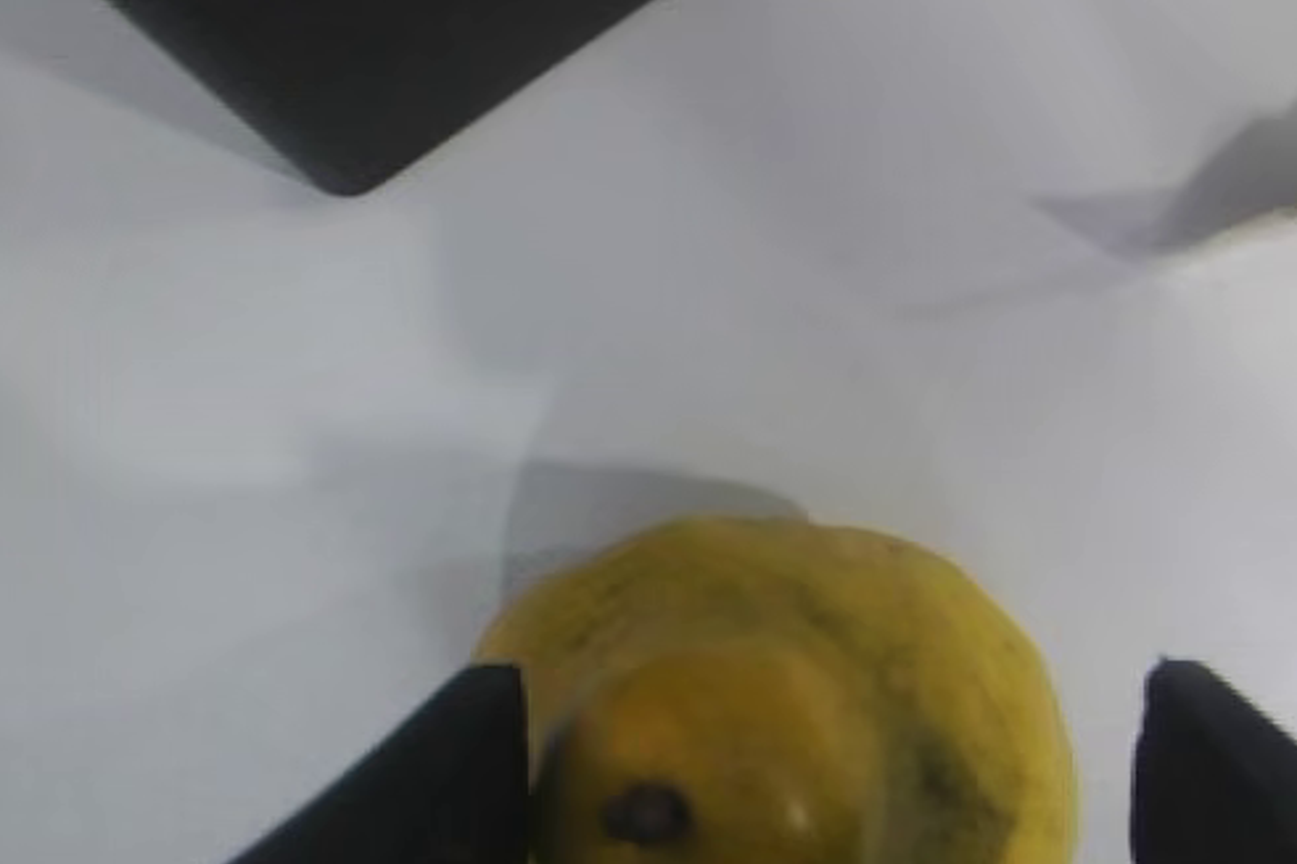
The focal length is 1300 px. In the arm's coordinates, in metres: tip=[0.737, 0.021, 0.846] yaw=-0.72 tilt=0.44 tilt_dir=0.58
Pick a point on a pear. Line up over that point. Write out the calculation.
Pear: pixel (809, 801)
Going straight down, the gripper lands at: (835, 754)
Offset right in the picture ≈ -0.004 m
Offset up in the picture ≈ -0.001 m
Picture right, in the arm's axes = (cos(yaw), sin(yaw)) = (cos(-0.72), sin(-0.72)) = (0.752, -0.659)
Picture up, in the arm's axes = (-sin(yaw), cos(yaw)) = (0.659, 0.752)
Move = offset right × picture right + offset up × picture up = -0.004 × (0.752, -0.659) + (-0.001) × (0.659, 0.752) = (-0.004, 0.002) m
New position = tip + move = (0.737, 0.021) + (-0.004, 0.002) = (0.733, 0.023) m
Distance to move = √((-0.004)² + 0.002²) = 0.004 m
Lined up to begin with (within 0.02 m)? 0.004 < 0.02, so yes
